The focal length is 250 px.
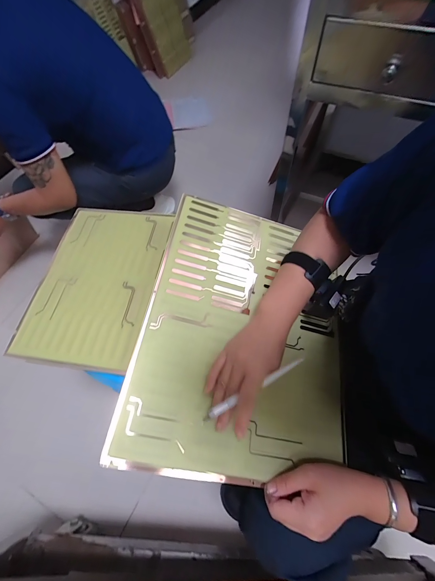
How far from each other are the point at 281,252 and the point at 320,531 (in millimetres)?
394

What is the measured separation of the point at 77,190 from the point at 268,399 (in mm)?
848

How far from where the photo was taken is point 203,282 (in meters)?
0.411

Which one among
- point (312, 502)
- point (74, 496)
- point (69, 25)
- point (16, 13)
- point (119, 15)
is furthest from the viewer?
point (119, 15)

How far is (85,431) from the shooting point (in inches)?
32.66

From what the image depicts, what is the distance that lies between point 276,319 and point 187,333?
131 millimetres

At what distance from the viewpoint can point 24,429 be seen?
2.794ft

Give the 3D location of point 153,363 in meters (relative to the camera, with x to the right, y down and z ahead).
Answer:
(-0.087, 0.099, 0.338)

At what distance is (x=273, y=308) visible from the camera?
35.2cm

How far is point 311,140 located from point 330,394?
1.311m

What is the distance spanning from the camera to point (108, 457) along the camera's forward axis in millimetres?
287

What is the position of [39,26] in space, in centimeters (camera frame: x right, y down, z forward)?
(-40.9, -60.5, 57.1)

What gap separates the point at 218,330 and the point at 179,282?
0.324 ft

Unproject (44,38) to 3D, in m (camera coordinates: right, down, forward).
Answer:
(-0.414, -0.601, 0.595)

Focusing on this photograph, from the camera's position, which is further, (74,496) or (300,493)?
(74,496)

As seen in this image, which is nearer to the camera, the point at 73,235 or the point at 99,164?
the point at 73,235

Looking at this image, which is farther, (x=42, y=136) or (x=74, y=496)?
(x=74, y=496)

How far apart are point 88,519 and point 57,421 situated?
0.324 meters

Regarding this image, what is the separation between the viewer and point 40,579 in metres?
0.395

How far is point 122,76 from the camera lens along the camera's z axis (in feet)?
2.389

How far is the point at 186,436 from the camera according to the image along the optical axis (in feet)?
1.032

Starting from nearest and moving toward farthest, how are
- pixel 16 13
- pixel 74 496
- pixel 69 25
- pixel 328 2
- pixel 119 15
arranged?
1. pixel 328 2
2. pixel 16 13
3. pixel 69 25
4. pixel 74 496
5. pixel 119 15

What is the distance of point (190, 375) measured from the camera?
1.126ft
